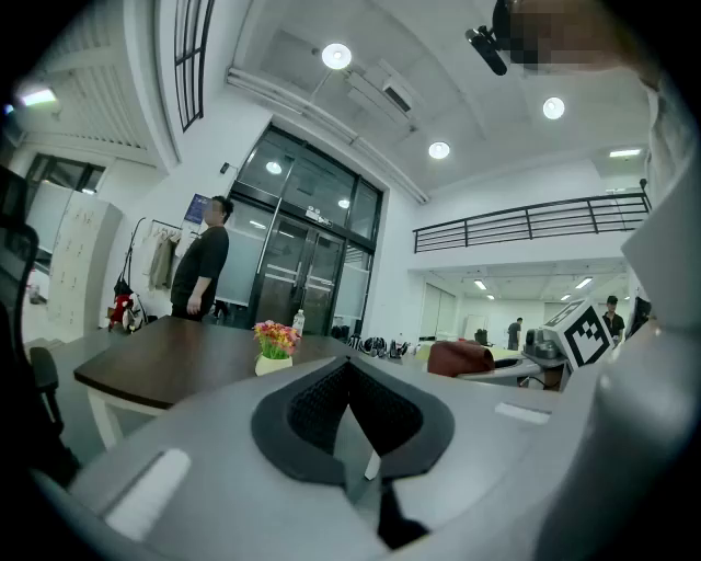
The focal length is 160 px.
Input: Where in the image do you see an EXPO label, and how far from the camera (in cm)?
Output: Not in this picture.
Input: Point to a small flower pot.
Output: (x=274, y=365)
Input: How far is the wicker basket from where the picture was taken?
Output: Not visible.
